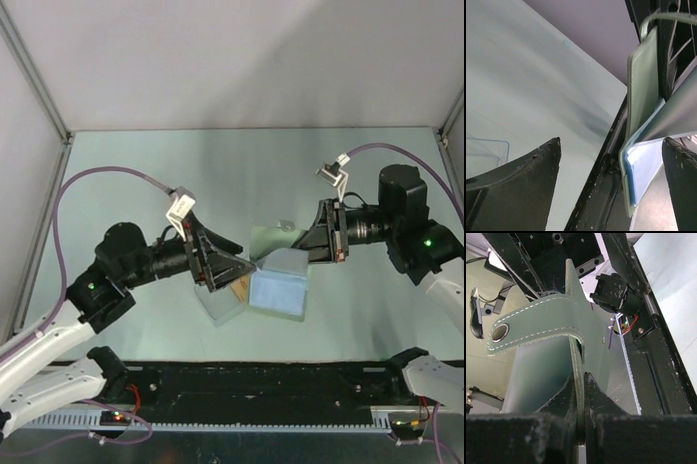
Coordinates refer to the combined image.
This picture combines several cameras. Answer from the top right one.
Which way is the holder near 643,97, left or right of the gripper jaws? -> right
Estimate depth: the holder near 643,97. Report lengths in centimeters. Number only. -> 15.1
